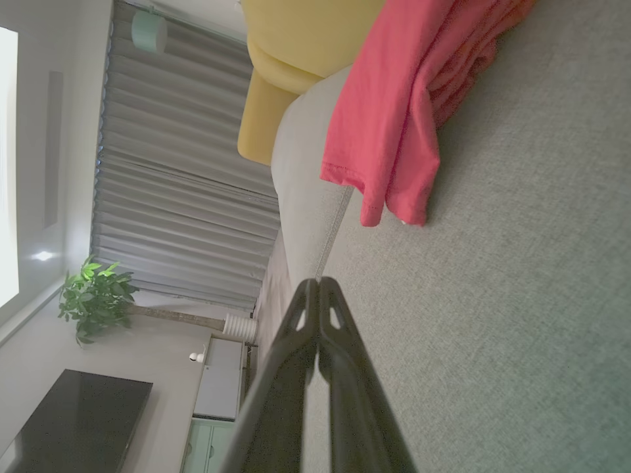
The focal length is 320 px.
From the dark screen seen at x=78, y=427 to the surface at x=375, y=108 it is 3.0 m.
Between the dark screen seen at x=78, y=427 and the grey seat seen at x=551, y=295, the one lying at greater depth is the dark screen.
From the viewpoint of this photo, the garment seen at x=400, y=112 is 0.2 m away.
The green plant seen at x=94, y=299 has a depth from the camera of 3.1 m.
